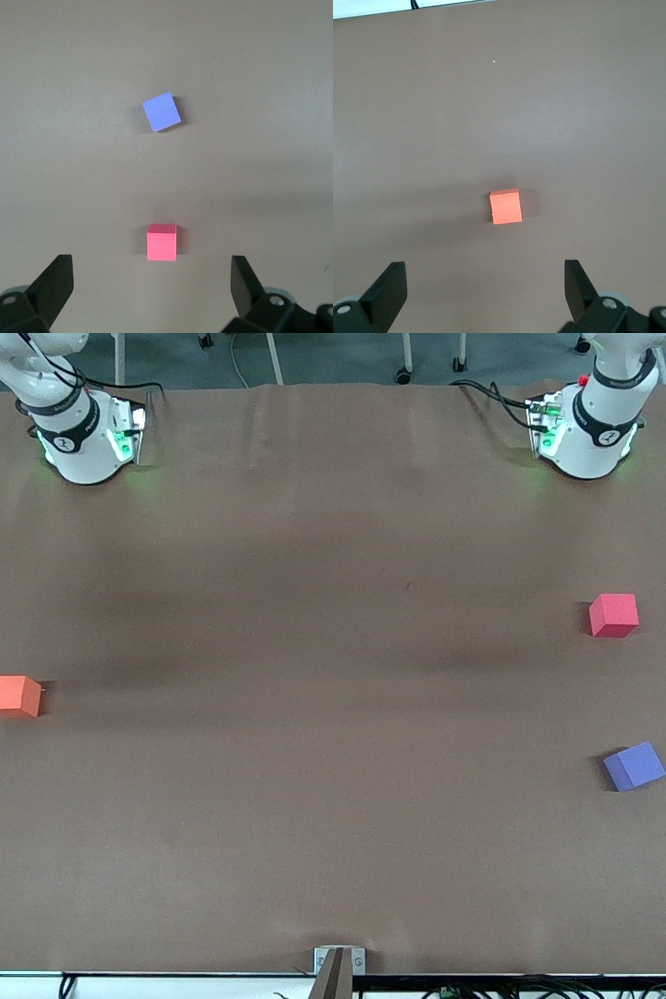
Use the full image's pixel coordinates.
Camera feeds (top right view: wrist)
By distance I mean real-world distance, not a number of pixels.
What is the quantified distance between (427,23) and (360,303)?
2.015 ft

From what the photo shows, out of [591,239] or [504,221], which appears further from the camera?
[591,239]

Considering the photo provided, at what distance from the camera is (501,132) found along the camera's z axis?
0.60 m

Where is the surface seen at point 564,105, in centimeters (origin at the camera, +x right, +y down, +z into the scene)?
(14.4, -13.3, 58.8)

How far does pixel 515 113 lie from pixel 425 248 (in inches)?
14.75

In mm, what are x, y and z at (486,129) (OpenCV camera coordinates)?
(-28, -83, 600)

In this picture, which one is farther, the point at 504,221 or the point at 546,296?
the point at 546,296

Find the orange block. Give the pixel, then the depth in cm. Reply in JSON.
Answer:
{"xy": [506, 206], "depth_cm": 55.0}

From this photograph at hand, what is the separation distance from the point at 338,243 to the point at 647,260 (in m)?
0.72

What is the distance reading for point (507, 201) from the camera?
1.802 ft

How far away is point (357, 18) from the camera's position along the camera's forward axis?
59.7cm

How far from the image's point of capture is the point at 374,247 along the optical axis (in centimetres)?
63.2

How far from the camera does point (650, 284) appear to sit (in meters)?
0.61

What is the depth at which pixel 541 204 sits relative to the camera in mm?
607

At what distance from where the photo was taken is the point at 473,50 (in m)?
0.59

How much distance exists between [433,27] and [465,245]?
49.3 centimetres

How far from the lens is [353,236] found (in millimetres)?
633

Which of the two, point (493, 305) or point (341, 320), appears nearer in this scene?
point (341, 320)
